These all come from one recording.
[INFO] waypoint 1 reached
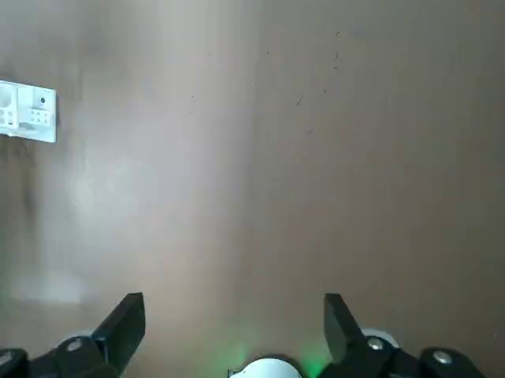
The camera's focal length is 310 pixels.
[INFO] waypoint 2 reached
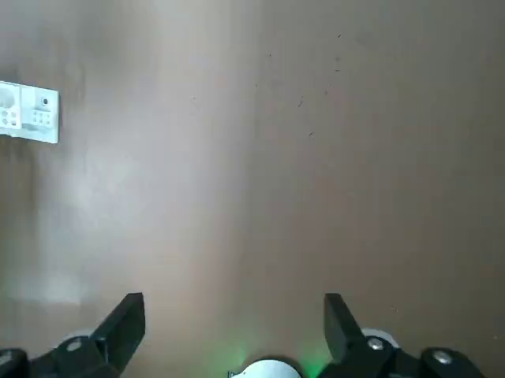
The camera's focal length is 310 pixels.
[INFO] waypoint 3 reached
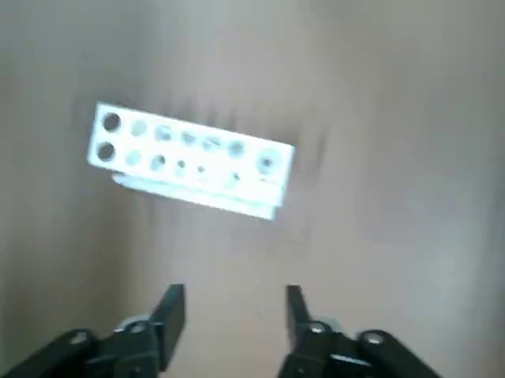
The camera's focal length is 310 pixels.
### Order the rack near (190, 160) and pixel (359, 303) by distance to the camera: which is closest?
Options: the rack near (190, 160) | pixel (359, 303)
the rack near (190, 160)

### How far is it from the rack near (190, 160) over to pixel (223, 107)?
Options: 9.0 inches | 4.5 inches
4.5 inches

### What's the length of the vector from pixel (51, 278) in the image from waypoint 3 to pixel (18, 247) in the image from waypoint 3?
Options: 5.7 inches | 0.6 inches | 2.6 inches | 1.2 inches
2.6 inches

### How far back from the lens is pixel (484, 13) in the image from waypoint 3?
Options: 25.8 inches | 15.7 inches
15.7 inches

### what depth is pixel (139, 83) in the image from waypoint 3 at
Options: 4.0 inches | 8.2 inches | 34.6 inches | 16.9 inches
16.9 inches

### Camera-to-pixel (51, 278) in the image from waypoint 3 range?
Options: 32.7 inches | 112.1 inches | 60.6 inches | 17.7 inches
17.7 inches

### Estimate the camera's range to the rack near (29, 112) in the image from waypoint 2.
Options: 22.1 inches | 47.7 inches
22.1 inches

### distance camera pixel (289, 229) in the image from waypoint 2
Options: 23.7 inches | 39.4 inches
23.7 inches

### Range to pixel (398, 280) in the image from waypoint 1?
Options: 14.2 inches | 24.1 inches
24.1 inches

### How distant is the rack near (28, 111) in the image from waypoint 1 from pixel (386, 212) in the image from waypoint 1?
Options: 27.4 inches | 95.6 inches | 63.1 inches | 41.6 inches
27.4 inches

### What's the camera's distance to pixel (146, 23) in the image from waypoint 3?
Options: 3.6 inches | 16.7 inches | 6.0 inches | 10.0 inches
16.7 inches

